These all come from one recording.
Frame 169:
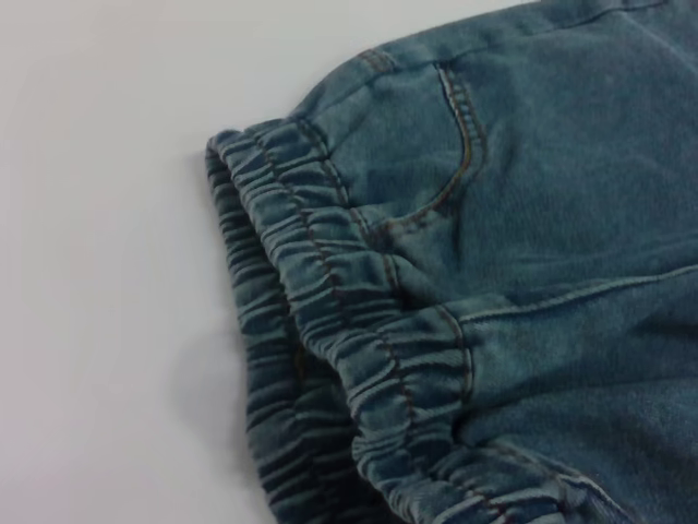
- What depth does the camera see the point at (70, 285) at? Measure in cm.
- 26.7 cm
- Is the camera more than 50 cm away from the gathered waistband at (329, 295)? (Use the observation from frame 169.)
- no
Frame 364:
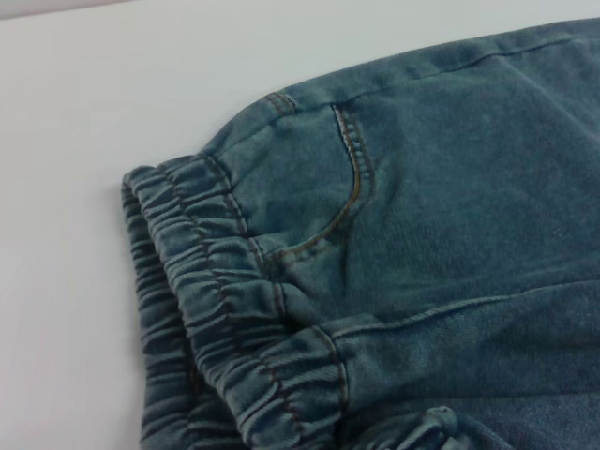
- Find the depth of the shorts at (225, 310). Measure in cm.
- 24.7 cm
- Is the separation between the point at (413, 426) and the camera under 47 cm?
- yes
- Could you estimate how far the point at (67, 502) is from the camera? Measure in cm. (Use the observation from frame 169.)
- 22.7 cm
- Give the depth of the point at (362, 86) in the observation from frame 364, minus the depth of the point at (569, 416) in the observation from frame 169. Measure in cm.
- 9.0 cm
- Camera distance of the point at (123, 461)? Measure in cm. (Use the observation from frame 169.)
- 23.6 cm
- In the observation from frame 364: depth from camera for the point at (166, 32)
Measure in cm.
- 35.5 cm
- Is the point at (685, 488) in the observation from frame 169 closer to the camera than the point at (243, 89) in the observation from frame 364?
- yes
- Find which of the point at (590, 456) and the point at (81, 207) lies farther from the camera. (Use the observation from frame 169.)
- the point at (81, 207)
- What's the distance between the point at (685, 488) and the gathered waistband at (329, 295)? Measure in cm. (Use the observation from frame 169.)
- 14.7 cm
